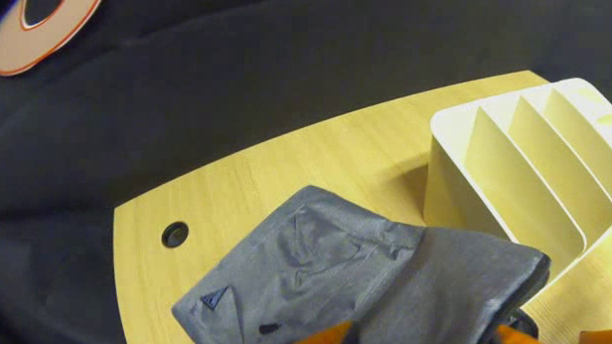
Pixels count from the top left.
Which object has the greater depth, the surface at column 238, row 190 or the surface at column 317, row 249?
the surface at column 238, row 190
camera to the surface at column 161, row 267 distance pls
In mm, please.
496 mm
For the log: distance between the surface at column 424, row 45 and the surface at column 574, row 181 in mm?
423 mm
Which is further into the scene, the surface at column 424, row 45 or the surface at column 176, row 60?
the surface at column 424, row 45
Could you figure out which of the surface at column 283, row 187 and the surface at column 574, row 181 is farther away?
the surface at column 283, row 187
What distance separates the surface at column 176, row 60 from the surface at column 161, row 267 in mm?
370 mm
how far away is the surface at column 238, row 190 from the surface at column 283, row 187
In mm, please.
87 mm
